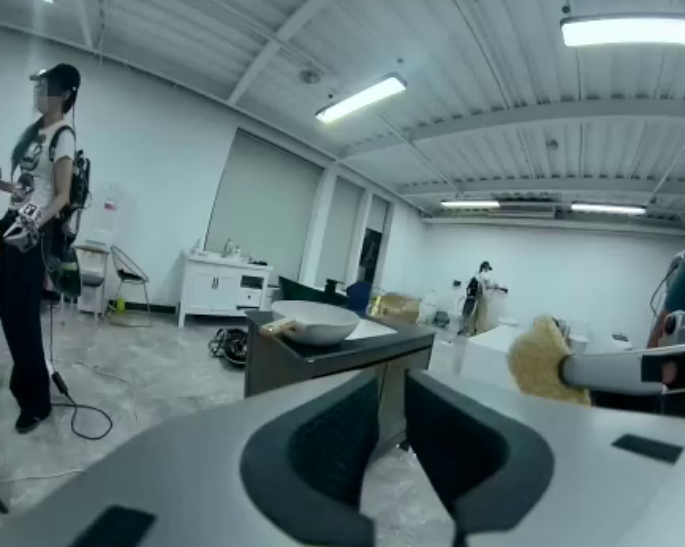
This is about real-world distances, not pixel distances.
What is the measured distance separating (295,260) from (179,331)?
207.4 cm

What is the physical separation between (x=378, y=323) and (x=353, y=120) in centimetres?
282.1

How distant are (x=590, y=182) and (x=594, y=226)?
126.3 cm

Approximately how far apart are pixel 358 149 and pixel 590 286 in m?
4.930

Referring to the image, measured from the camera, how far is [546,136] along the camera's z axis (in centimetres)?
189.2

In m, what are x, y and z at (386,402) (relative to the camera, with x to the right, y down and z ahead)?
(0.180, 0.580, 0.992)

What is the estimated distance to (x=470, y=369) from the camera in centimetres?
191.6

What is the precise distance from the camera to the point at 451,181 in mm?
3817

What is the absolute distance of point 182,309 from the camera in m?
2.533

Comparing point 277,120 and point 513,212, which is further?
point 513,212

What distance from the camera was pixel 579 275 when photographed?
317.2 centimetres

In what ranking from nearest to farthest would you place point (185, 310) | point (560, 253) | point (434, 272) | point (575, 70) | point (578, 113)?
1. point (575, 70)
2. point (578, 113)
3. point (185, 310)
4. point (560, 253)
5. point (434, 272)

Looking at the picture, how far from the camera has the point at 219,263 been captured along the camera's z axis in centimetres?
271.7

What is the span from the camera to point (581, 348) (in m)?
2.674

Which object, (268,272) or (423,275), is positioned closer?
(268,272)

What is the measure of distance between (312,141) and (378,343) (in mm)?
3459

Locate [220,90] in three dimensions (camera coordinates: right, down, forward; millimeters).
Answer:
(-1641, -2240, 2449)

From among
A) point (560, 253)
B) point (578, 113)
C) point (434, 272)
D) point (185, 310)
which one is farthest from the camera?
point (434, 272)

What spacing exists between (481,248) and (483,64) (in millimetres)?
4150

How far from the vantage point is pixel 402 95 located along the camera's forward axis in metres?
2.127

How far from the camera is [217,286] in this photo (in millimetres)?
2755

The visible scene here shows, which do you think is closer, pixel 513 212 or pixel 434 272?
pixel 513 212

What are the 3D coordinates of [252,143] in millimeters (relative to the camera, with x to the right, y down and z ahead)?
(-1381, -1873, 3190)
